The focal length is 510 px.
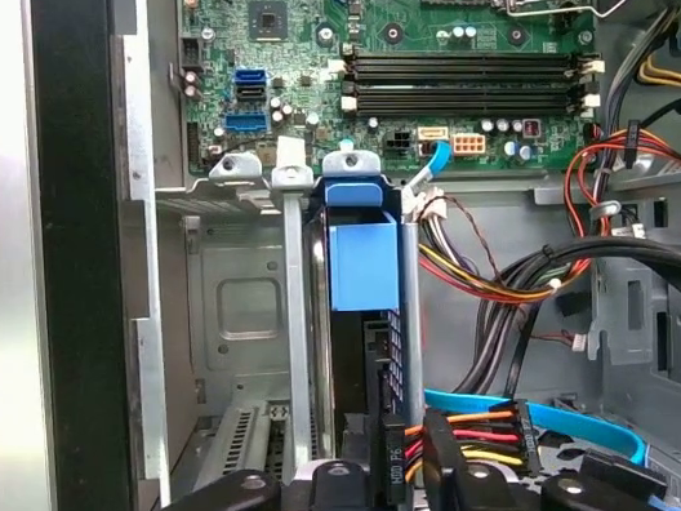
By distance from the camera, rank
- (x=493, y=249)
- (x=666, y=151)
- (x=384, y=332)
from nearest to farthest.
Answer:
(x=384, y=332)
(x=666, y=151)
(x=493, y=249)

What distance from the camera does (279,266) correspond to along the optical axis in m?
0.310

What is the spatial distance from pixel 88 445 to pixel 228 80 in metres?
0.215

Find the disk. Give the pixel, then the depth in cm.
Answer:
[365,267], 15.7 cm

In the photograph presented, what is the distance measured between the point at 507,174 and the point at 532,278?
7.7 centimetres

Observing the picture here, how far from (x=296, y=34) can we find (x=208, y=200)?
0.143 m

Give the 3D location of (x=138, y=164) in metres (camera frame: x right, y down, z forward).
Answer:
(-0.055, -0.025, 0.141)

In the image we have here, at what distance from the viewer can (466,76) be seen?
29.5 cm

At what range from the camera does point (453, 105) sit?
0.294 meters

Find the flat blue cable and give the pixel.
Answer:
(547,425)

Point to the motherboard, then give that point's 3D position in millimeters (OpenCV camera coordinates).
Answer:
(392, 7), at (31, -147, 296)

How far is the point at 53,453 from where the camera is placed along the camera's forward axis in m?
0.136

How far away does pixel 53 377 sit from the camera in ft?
0.440

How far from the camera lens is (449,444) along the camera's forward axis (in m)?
0.126

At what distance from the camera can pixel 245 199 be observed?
203 millimetres

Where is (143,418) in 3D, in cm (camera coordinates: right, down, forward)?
(-5.4, 4.5, 14.2)

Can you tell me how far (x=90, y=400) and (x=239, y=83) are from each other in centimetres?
20.2

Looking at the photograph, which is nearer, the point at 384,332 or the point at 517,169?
the point at 384,332

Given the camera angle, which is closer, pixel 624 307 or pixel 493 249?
pixel 624 307

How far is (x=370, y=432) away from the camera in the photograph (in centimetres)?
15.7
